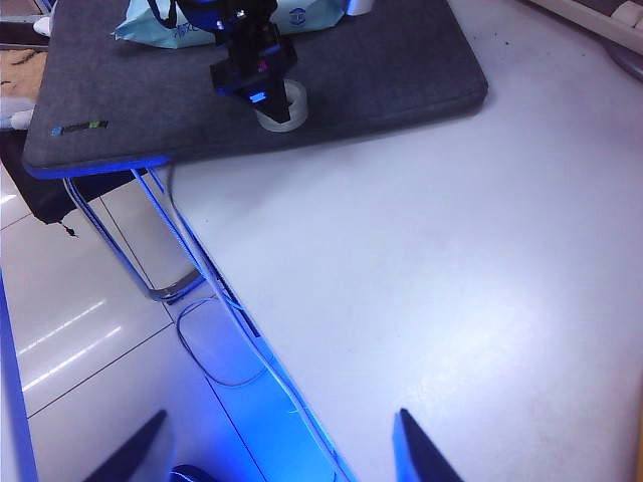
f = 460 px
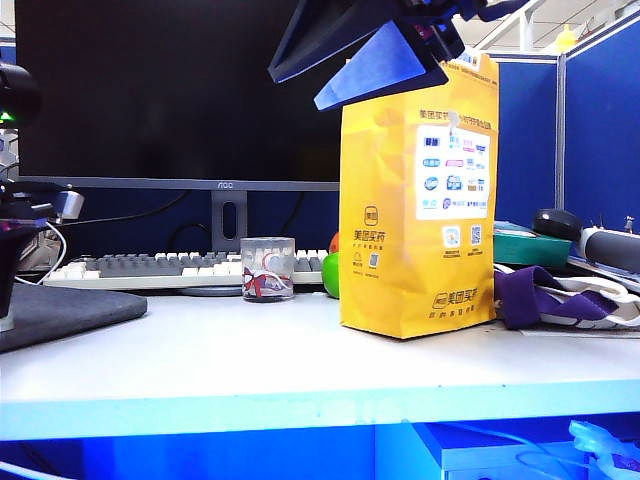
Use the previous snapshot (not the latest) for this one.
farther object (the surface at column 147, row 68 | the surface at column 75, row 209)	The surface at column 75, row 209
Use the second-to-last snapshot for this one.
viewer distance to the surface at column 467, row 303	31.5 centimetres
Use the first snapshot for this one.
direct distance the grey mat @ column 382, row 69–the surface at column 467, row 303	23.1 centimetres
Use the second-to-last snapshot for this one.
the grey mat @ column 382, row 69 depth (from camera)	42.0 centimetres
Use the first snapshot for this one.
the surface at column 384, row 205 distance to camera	36.6 centimetres
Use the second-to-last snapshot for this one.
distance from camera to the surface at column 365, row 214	36.3 centimetres
